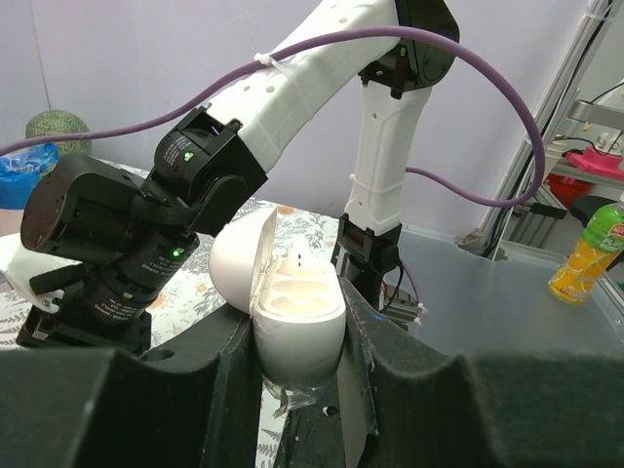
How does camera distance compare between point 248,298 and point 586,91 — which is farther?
point 586,91

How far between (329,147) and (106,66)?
51.1cm

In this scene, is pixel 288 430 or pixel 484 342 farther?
pixel 484 342

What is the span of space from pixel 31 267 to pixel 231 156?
0.182 meters

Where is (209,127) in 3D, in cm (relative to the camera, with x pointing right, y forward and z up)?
(-7.7, 31.0, 9.0)

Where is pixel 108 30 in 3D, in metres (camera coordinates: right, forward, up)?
(-0.403, 0.778, 0.426)

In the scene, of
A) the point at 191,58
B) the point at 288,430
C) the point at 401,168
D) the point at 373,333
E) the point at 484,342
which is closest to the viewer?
the point at 373,333

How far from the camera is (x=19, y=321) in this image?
18.42 inches

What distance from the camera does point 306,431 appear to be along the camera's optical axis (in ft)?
1.367

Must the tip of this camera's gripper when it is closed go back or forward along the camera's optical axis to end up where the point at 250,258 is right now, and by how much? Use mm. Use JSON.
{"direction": "back", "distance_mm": 49}

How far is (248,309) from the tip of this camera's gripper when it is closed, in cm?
4.8

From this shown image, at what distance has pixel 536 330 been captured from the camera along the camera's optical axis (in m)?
0.631

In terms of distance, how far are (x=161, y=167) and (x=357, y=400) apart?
28.3 cm

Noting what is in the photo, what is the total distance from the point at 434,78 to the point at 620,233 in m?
0.475

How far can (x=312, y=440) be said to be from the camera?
0.409 metres

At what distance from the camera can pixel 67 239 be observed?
0.248m

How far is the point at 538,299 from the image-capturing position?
2.307ft

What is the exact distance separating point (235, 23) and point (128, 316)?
2.043 feet

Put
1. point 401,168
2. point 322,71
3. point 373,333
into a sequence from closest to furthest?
point 373,333, point 322,71, point 401,168

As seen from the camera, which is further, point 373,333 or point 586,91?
point 586,91

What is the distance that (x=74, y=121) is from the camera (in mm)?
768

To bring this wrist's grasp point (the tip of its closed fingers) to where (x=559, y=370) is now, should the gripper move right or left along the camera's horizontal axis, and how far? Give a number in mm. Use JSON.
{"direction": "right", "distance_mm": 24}

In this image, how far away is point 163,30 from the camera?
2.486ft

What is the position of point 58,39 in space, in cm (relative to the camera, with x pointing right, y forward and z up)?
(-52.8, 80.9, 42.4)

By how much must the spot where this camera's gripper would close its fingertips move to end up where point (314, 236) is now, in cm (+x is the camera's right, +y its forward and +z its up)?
(2.1, 60.4, 2.0)

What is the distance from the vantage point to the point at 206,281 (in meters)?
0.591

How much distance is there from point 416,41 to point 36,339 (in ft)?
1.344
